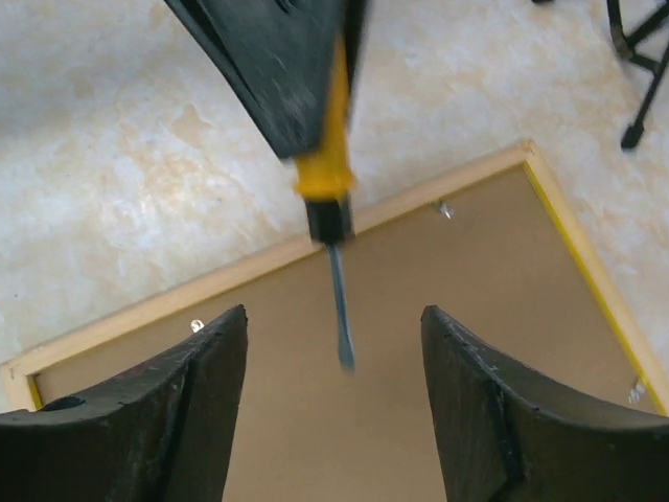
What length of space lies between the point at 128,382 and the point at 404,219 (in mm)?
297

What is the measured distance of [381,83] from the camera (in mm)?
397

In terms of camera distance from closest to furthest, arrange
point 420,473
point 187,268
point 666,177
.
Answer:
1. point 420,473
2. point 187,268
3. point 666,177

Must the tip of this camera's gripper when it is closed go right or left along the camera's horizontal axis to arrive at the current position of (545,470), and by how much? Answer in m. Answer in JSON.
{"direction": "right", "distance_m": 0.028}

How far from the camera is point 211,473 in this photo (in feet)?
0.347

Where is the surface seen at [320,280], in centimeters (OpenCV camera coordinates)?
(-1.1, 2.3, 34.8)

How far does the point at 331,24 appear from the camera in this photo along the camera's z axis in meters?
0.106

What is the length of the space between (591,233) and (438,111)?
0.167 meters

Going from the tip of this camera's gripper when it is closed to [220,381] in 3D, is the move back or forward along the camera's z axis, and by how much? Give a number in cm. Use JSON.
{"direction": "back", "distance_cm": 3.7}

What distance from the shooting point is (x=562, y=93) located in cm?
40.3

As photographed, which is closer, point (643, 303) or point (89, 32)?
point (643, 303)

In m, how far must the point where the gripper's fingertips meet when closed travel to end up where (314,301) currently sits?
0.197

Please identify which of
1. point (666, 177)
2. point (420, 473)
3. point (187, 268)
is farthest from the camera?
point (666, 177)

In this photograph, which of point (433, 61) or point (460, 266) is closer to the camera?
point (460, 266)

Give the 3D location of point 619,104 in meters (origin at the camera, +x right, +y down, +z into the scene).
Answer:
(0.261, -0.135, 0.404)

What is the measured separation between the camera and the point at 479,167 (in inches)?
14.48

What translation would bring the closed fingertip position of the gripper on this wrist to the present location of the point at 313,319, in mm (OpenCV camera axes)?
(-16, 30, 192)

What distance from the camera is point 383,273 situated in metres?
0.351

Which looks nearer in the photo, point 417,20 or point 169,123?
point 169,123

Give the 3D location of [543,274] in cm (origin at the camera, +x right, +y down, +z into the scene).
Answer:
(16.7, 1.9, 35.6)

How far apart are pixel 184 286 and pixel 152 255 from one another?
0.125 ft

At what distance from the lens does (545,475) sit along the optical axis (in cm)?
6.0

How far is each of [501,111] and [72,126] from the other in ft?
1.195

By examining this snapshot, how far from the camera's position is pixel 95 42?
0.393m

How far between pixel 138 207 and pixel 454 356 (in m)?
0.320

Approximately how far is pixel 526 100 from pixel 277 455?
36.1 cm

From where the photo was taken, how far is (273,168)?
374 mm
